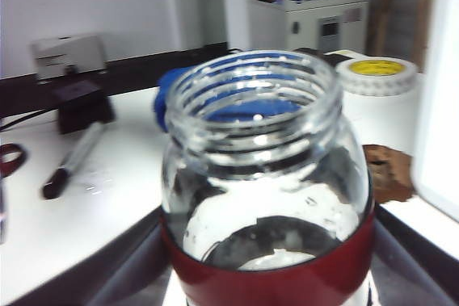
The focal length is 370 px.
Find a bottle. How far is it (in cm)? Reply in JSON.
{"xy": [268, 217], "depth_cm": 8.0}
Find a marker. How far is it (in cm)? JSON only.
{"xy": [56, 184], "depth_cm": 34.1}
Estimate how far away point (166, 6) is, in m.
3.23
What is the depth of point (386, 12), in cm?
184.6
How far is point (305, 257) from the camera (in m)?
0.08
